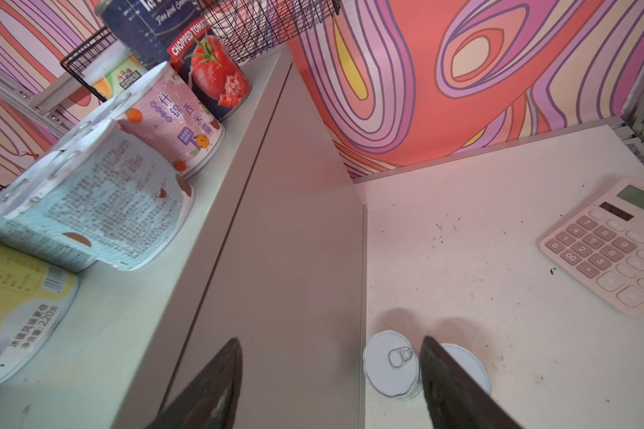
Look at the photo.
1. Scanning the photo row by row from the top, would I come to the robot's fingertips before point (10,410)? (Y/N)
Y
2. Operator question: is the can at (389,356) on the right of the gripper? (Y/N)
Y
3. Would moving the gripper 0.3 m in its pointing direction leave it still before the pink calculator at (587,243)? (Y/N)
N
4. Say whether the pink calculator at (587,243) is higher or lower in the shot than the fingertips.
higher
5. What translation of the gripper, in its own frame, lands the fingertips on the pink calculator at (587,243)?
right: 37 cm, down: 10 cm, forward: 22 cm
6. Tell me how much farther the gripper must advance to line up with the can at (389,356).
15 cm
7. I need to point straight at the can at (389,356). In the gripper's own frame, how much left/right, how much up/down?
right: 9 cm, down: 22 cm
